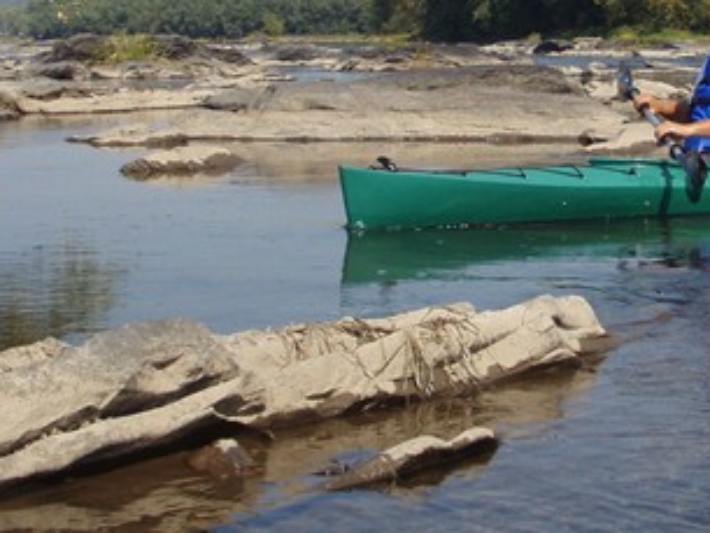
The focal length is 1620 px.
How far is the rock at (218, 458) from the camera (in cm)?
619.9
